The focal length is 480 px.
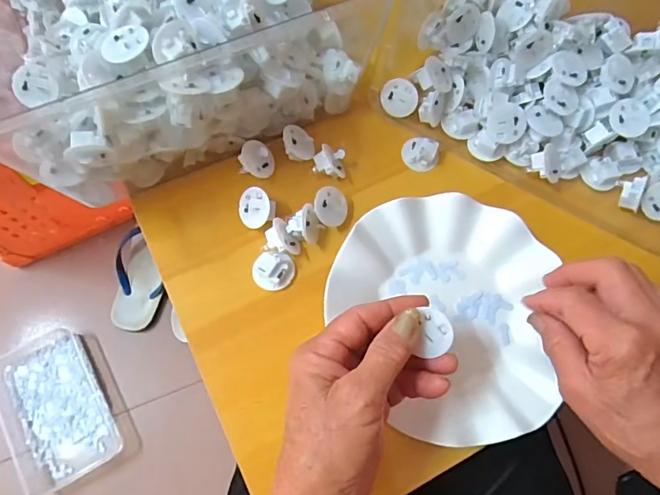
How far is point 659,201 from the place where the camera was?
15.54 inches

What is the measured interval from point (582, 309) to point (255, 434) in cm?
23.3

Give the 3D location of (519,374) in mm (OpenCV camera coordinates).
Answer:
(140, 94, 351)

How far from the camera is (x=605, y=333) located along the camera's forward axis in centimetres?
27.4

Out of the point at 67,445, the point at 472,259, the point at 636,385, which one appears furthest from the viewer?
the point at 67,445

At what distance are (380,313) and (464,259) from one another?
0.396 feet

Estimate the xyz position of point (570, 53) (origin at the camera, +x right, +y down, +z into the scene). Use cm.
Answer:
(20.3, -16.4, 40.2)

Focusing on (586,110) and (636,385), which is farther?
(586,110)

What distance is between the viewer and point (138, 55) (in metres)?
0.315

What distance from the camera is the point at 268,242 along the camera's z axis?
375 millimetres

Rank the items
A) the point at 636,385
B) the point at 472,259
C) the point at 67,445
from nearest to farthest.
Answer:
the point at 636,385 → the point at 472,259 → the point at 67,445

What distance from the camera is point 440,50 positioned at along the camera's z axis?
0.429 metres

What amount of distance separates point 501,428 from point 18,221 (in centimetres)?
77.8

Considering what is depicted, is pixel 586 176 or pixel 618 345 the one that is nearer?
pixel 618 345

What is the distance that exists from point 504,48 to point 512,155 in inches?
3.84

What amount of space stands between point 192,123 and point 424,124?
0.660 feet

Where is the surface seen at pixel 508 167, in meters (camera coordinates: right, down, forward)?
(0.157, -0.070, 0.418)

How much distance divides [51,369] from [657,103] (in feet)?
3.018

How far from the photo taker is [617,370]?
26.8cm

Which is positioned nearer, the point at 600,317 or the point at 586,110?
the point at 600,317

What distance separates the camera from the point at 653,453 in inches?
10.30

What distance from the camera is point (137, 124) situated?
0.333 m

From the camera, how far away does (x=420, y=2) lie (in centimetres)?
44.0
